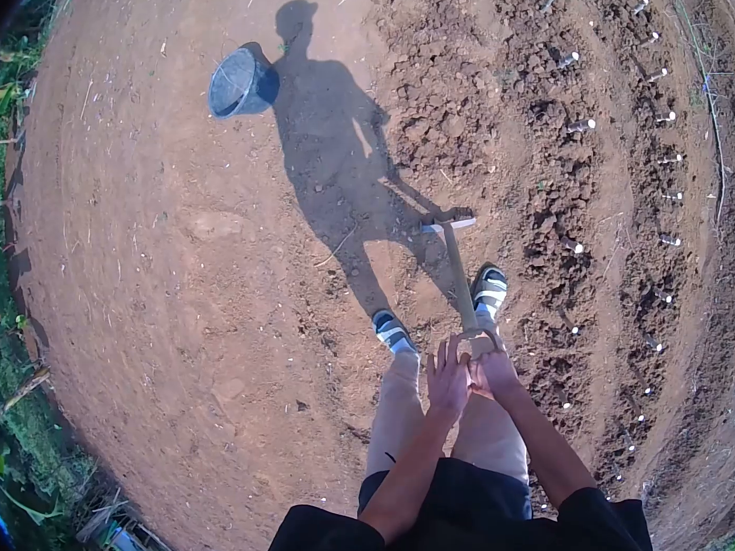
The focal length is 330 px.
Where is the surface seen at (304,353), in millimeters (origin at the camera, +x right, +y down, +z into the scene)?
(-340, 400, 1644)

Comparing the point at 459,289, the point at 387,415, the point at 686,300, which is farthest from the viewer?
the point at 686,300

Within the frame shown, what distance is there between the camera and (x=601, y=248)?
100.8cm

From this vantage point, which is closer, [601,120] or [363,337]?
[601,120]

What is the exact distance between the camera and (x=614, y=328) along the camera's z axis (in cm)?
106.2

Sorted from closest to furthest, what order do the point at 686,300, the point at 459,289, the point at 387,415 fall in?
the point at 387,415, the point at 459,289, the point at 686,300

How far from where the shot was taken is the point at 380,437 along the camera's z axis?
0.651 m

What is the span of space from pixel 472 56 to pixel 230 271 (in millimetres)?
1464

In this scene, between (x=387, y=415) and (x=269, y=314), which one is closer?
(x=387, y=415)

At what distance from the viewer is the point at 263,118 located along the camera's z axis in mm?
1375

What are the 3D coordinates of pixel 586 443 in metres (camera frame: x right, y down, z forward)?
(1.095, 0.900, 1.235)

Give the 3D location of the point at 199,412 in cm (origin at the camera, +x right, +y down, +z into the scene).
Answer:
(-123.6, 92.7, 191.8)

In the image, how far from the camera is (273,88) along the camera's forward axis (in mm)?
1255

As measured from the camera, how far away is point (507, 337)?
1242 mm

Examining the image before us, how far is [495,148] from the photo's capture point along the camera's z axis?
3.372ft

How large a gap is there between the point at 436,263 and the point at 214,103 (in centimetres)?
124.3

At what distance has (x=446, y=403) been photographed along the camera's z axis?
0.552 meters

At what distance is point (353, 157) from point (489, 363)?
2.944ft

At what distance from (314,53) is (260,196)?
2.316 feet

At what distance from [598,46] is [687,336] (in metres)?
1.520

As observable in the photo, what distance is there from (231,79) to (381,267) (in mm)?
1165

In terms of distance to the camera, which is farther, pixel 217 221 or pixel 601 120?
pixel 217 221

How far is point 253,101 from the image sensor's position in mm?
1172
